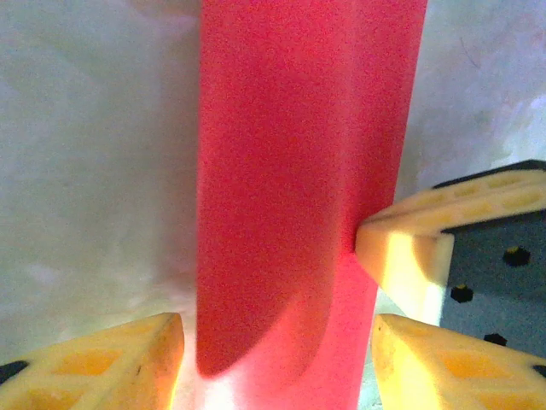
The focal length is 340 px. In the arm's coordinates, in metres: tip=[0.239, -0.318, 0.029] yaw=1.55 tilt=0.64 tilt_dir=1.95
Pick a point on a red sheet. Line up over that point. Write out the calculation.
Red sheet: pixel (308, 80)
Spot straight below the gripper: (250, 287)
Gap right in the picture ≈ 0.019 m
Gap up in the picture ≈ 0.063 m
Picture right, in the arm's axes = (cos(yaw), sin(yaw)) = (cos(1.55), sin(1.55)) = (0.021, 1.000)
Picture up, in the arm's axes = (-sin(yaw), cos(yaw)) = (-1.000, 0.021)
Move = gap right · picture right + gap up · picture up = 0.019 · (0.021, 1.000) + 0.063 · (-1.000, 0.021) = (-0.063, 0.020) m
New position = tip + move = (0.239, -0.318) + (-0.063, 0.020) = (0.176, -0.298) m
Length of the move = √((-0.063)² + 0.020²) = 0.066 m
Lined up already (within 0.02 m)? 0.066 ≥ 0.02, so no
